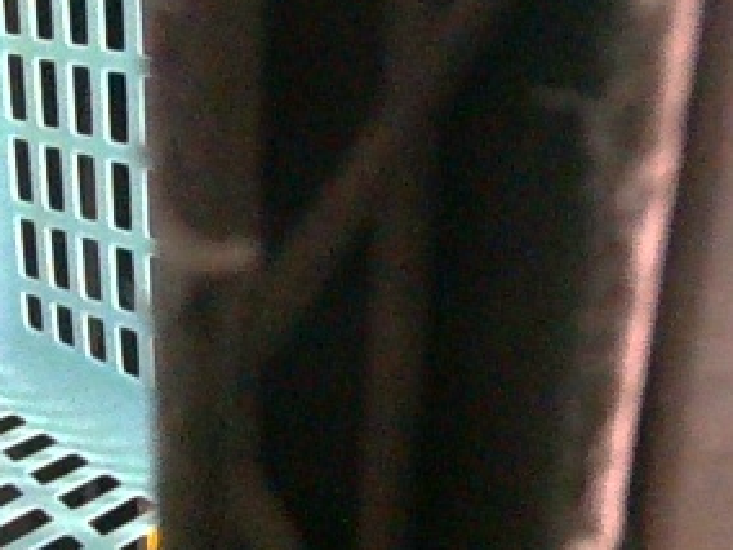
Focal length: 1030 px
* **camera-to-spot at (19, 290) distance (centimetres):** 36.6
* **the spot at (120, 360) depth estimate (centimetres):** 34.9
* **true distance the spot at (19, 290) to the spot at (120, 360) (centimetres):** 5.0
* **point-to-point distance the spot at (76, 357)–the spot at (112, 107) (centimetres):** 9.6
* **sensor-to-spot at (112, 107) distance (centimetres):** 31.6
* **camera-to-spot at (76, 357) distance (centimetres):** 36.2
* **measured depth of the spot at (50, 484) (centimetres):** 32.0
